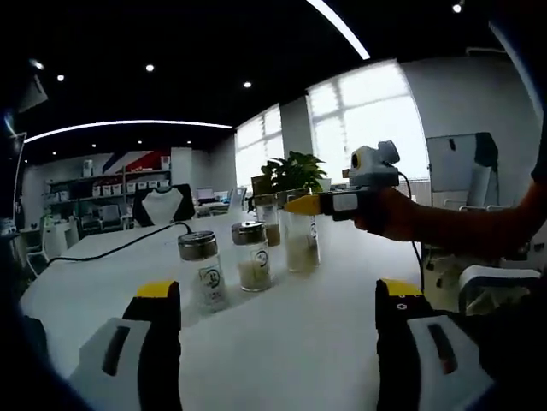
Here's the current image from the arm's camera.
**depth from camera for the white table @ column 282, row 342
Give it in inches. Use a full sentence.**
Relative to the camera, the white table @ column 282, row 342 sits at a depth of 4.8 in.

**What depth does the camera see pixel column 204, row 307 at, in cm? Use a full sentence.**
Seen from the camera, pixel column 204, row 307 lies at a depth of 17.1 cm.

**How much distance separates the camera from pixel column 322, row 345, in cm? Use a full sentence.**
Pixel column 322, row 345 has a depth from the camera of 11.4 cm.

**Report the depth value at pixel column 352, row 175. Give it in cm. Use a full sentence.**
In this image, the depth of pixel column 352, row 175 is roughly 28.1 cm.

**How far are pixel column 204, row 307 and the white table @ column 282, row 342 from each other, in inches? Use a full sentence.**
The distance from pixel column 204, row 307 to the white table @ column 282, row 342 is 4.0 in.

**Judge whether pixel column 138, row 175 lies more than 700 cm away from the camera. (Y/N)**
N.

